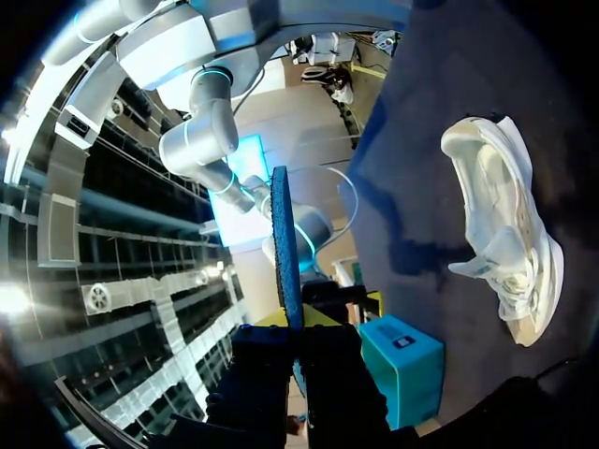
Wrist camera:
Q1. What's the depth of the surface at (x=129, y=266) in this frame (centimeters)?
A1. roughly 314.5 cm

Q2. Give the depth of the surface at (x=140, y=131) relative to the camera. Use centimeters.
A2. roughly 314.1 cm

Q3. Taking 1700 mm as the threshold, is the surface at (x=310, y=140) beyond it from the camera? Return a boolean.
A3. true

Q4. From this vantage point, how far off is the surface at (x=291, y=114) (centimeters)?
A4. roughly 233.1 cm

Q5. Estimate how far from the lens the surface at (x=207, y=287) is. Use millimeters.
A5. roughly 5688 mm

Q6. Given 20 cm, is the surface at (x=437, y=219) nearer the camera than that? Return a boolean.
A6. false

